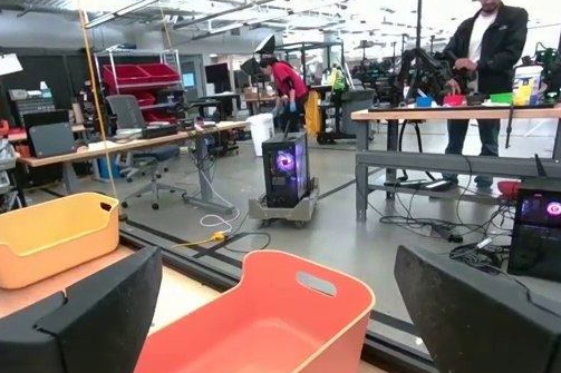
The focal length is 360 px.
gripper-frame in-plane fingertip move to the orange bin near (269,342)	15 millimetres to the right, then 200 millimetres down.
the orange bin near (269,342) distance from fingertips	272 millimetres.
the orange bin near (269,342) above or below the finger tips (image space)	Below.
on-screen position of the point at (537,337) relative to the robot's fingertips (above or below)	Below.
